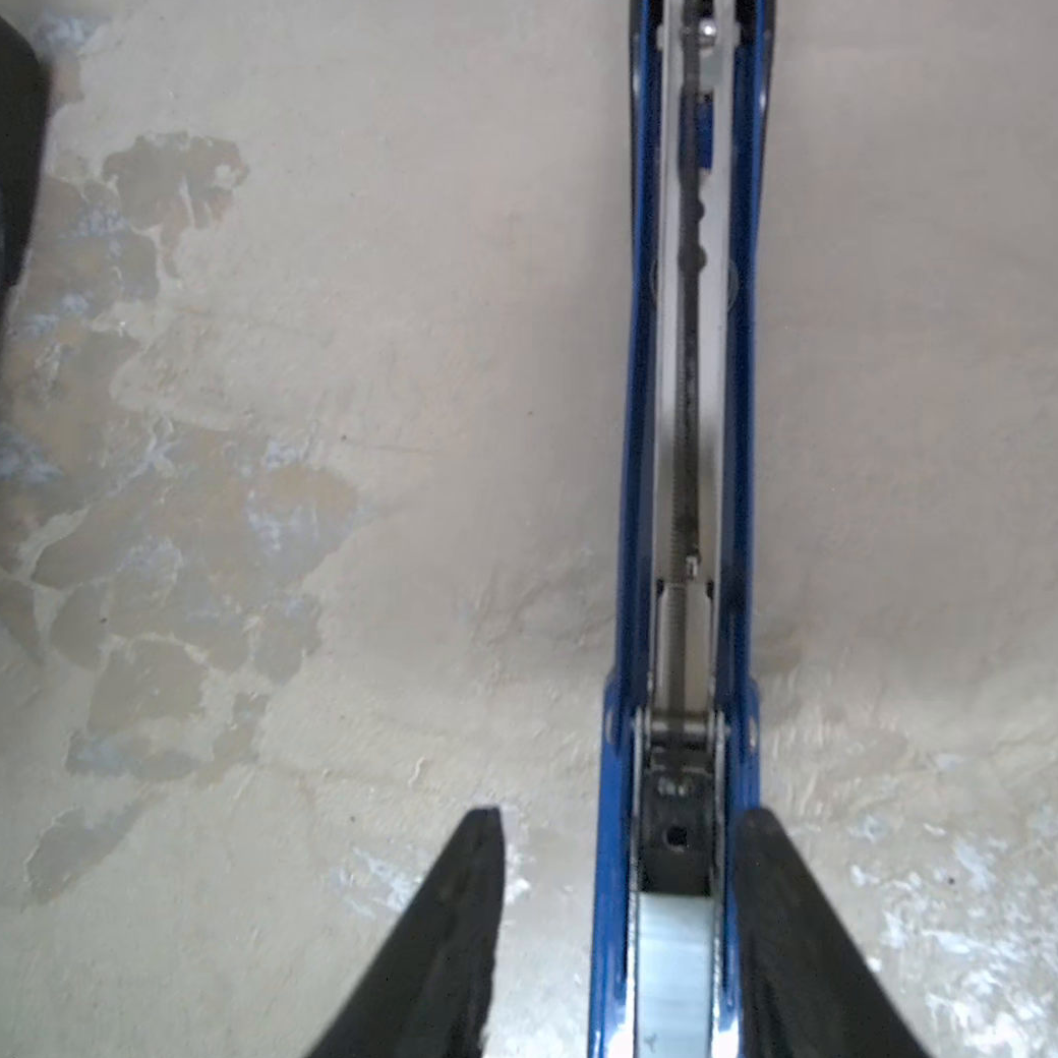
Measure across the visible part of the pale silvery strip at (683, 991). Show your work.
Physical span ≈ 1.4 cm
Edge pixels: (635, 989), (713, 993)
Apparent span = √((713 - 635)² + (993 - 989)²) = 78 px
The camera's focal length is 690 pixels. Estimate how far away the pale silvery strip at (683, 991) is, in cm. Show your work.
Distance from the camera = focal length × physical span / apparent span = 690 × 1.4 / 78 = 12.4 cm
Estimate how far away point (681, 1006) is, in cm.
11.9
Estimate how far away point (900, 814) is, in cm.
14.0
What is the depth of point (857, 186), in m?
0.15
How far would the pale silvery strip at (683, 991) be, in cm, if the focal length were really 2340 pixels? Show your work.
Distance from the camera = focal length × physical span / apparent span = 2340 × 1.4 / 78 = 42.0 cm
